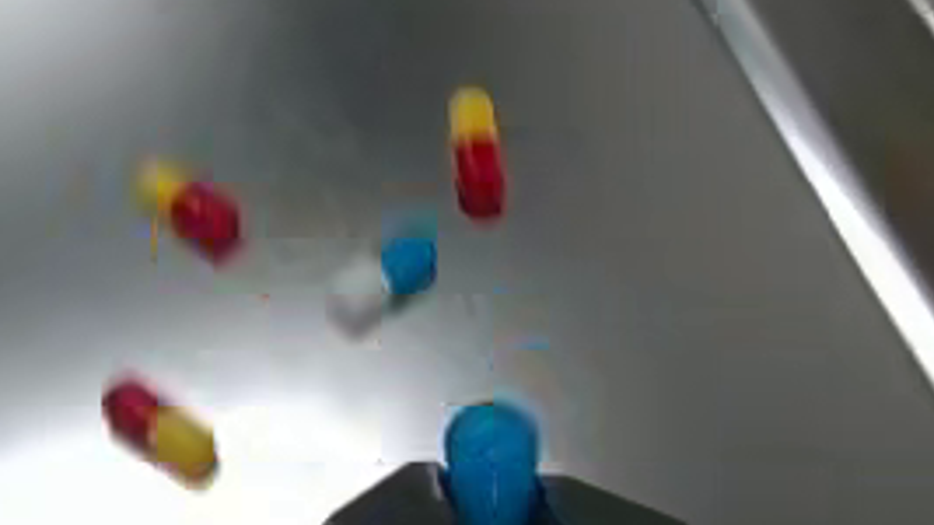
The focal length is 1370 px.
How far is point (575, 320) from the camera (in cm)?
22.0
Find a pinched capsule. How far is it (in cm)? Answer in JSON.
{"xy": [477, 162], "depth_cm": 23.3}
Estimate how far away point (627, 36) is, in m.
0.249
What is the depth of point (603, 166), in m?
0.235
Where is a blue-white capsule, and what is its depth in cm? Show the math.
Position in the image: (393, 274)
Opposite edges: (334, 313), (434, 242)
Size in the image = sqrt((434 - 334)^2 + (313 - 242)^2) = 123 px
Real size: about 2.0 cm
Distance = focal length * real size / size in the image = 1370 * 2.0 / 123 = 22.3 cm
